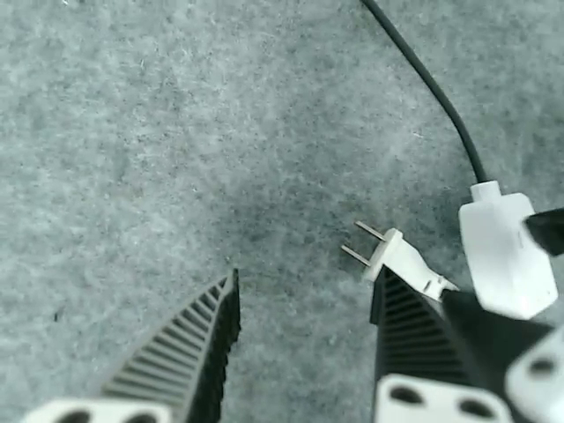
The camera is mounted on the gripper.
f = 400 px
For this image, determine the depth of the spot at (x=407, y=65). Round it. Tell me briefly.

The camera is 19 centimeters from the spot at (x=407, y=65).

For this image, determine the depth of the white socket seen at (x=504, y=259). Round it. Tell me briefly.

The camera is 16 centimeters from the white socket seen at (x=504, y=259).

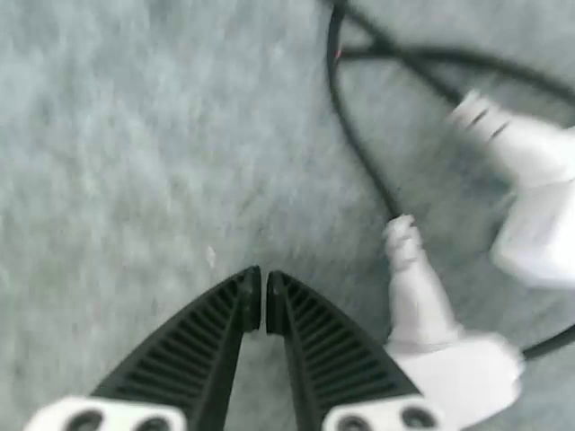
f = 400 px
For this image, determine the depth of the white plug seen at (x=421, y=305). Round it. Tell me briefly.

The camera is 12 centimeters from the white plug seen at (x=421, y=305).

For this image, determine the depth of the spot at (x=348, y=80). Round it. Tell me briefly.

The camera is 14 centimeters from the spot at (x=348, y=80).

